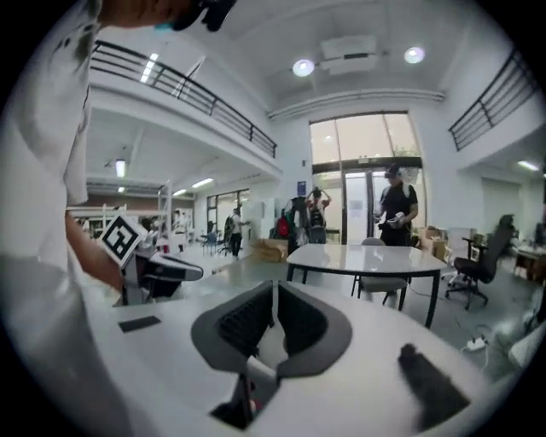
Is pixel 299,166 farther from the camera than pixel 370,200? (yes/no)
yes
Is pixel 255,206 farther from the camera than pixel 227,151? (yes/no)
yes
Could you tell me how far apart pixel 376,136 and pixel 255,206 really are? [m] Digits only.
4.77
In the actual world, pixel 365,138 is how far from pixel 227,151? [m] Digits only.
4.19
